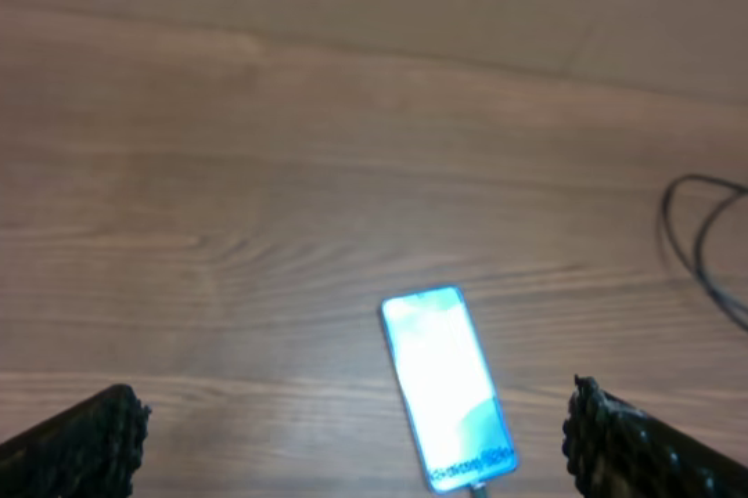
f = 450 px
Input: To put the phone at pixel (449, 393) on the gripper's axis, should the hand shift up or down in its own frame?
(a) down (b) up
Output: a
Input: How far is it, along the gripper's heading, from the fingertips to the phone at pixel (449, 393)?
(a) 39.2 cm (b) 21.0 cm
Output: b
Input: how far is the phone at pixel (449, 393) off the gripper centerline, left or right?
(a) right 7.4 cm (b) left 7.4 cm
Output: a
